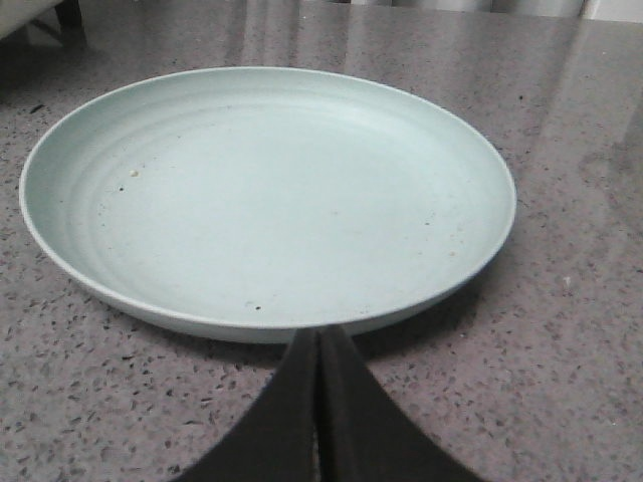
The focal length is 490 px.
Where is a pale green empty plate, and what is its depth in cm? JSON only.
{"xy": [260, 190], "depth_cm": 23.7}
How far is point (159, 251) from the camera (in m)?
0.20
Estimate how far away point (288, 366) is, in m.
0.09
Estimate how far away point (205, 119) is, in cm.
28.2
